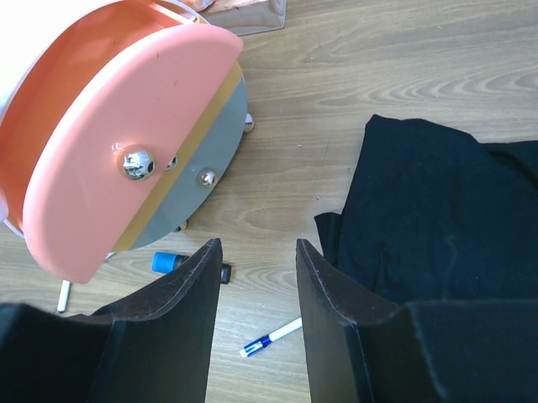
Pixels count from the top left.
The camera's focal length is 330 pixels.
Looking at this frame, should the TCP go left to align with the black cloth at pixel 438,220? -> no
how far forward along the gripper's pointing direction is the black cloth at pixel 438,220 relative to the finger tips
I need it in m. Round it. -> approx. 0.11m
